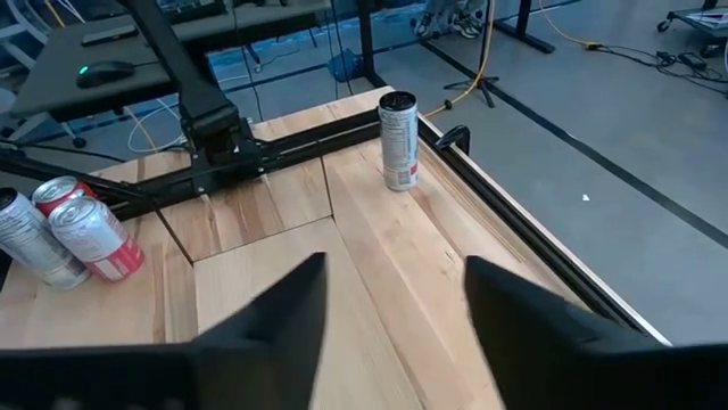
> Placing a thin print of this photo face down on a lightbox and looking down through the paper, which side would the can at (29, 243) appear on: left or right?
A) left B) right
B)
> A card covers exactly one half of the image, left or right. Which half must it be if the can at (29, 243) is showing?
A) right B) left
A)
